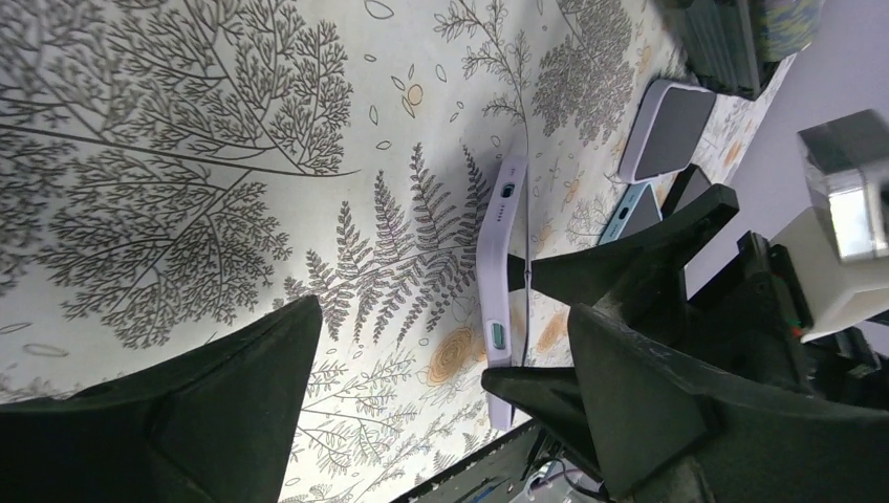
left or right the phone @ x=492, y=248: Right.
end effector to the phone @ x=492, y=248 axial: 1.1 inches.
